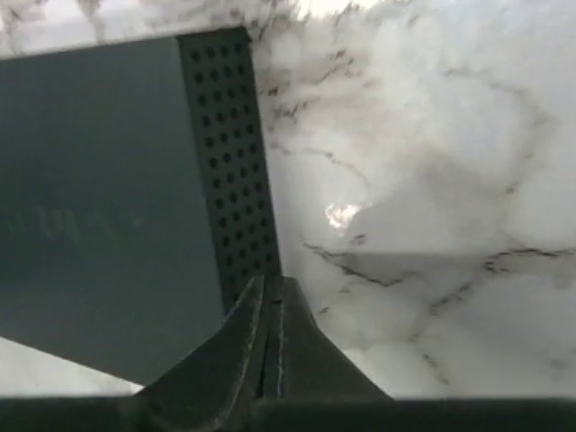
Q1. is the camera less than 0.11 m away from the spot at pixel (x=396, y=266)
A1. no

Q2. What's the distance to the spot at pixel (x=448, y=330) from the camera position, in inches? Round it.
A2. 6 in

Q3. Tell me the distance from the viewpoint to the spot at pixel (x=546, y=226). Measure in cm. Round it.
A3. 12 cm

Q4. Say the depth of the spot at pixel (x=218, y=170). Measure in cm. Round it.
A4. 15 cm

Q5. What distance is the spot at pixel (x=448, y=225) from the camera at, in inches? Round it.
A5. 5 in

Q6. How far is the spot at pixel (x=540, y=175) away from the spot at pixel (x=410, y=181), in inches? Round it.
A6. 1 in

